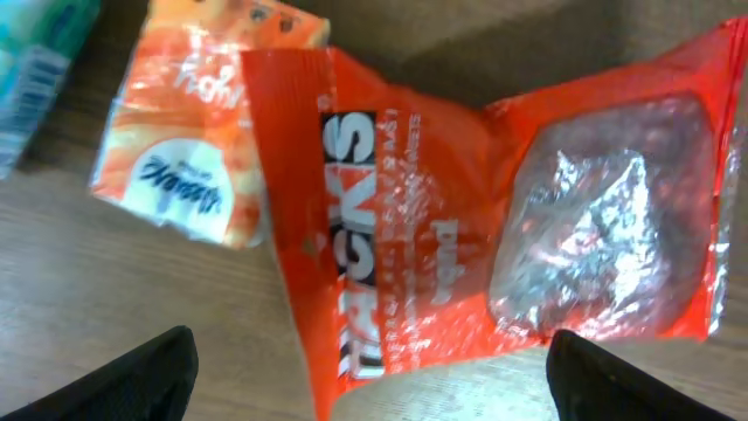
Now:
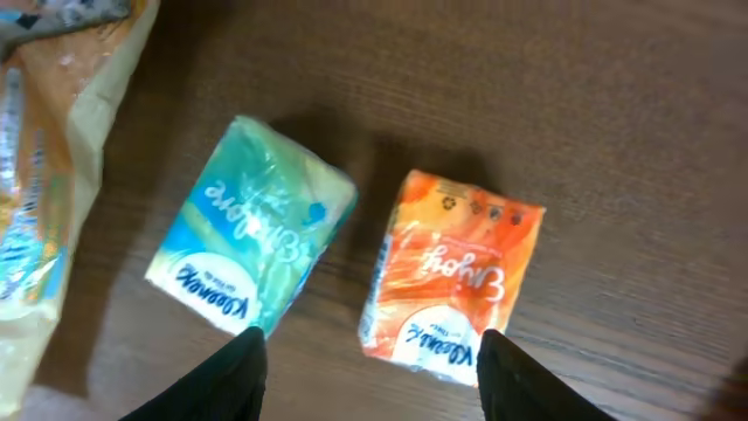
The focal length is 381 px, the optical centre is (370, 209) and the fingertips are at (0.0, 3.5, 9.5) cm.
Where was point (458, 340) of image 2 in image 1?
[209, 183]
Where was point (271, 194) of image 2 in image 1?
out of view
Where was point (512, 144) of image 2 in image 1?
out of view
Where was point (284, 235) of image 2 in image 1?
out of view
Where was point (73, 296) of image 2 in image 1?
out of view
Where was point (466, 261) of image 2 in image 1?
[224, 78]
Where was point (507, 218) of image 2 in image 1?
[275, 22]
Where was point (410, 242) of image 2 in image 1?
[155, 46]
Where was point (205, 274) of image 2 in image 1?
out of view
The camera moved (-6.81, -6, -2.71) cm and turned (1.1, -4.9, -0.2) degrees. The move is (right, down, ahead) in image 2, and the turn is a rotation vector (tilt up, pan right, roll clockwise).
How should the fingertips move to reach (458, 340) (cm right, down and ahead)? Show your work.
Same point in image 1: (209, 183)
Lens distortion: small
Without the rotation = (209, 183) rotated by (-1.1, 4.9, 0.2) degrees = (246, 191)
Parallax in x = 246 - 458 = -212 px
Pixels from centre = 246 - 370 = -124 px
Depth = (focal length * move right - pixels from centre * move ahead) / parallax = (381 * (-6.81) - (-124) * (-2.71)) / (-212) = (-2594.61 - 336.04) / (-212) = -2930.65 / (-212) = 13.8 cm
Right of the camera = (x - centre x) * depth / focal length = (458 - 370) * 13.8 / 381 = 3.2 cm
Down from the camera = (y - centre y) * depth / focal length = (340 - 209) * 13.8 / 381 = 4.7 cm
Offset = (right, down, depth) - fingertips = (3.2, 4.7, 13.8) - (0.0, 3.5, 9.5) = (3.2, 1.2, 4.3) cm
Between the fingers? no
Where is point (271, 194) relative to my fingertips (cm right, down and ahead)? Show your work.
Same point in image 1: out of view, so can't triangulate
Estimated depth ≈ 14.1 cm
Right of the camera = (x - centre x) * depth / focal length = (271 - 370) * 14.1 / 381 = -3.7 cm
Down from the camera = (y - centre y) * depth / focal length = (194 - 209) * 14.1 / 381 = -0.6 cm
Offset = (right, down, depth) - fingertips = (-3.7, -0.6, 14.1) - (0.0, 3.5, 9.5) = (-3.7, -4.1, 4.6) cm
Between the fingers? no
